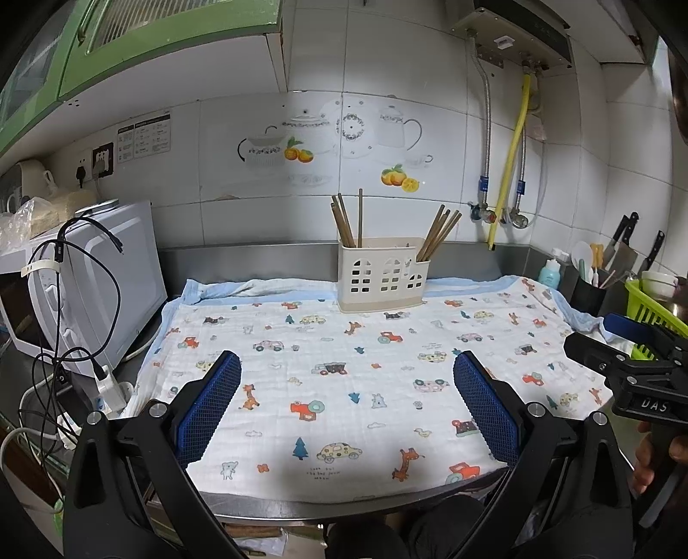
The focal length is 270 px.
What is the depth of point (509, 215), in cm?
65.7
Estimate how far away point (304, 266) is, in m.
0.617
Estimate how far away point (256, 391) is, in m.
0.338
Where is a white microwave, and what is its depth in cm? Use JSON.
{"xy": [139, 270], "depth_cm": 41.1}
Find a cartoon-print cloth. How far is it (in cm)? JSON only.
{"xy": [345, 406], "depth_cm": 32.7}
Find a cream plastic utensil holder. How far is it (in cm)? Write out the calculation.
Pixel: (381, 276)
Endpoints: (383, 238), (383, 310)
Apparent size = 310 - 238 = 72 px
Real size ~ 15.4 cm
Distance from the camera = focal length * real size / apparent size = 270 * 15.4 / 72 = 57.8 cm
